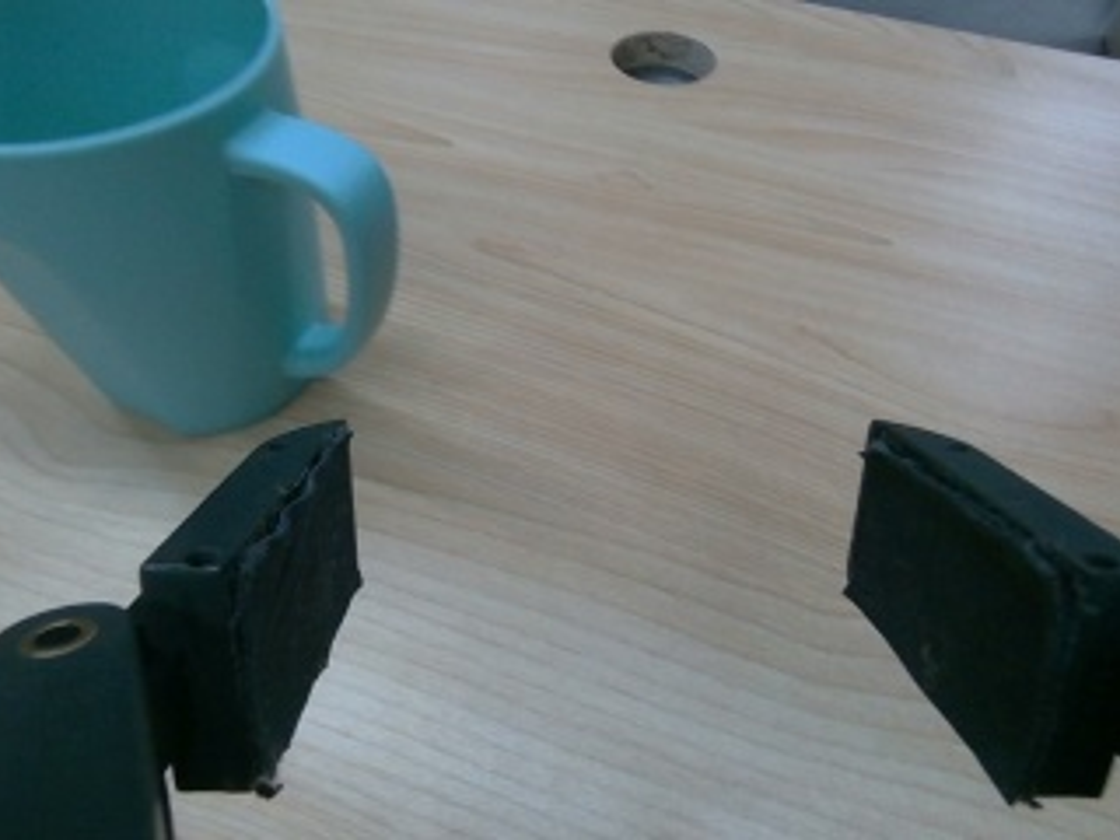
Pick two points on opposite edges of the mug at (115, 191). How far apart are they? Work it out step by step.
Physical size ≈ 8.2 cm
Edges: (5, 282), (284, 54)
Size in the image = √((284 - 5)² + (282 - 54)²) = 360 px
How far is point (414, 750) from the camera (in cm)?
17.2
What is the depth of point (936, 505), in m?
0.083
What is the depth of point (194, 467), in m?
0.215
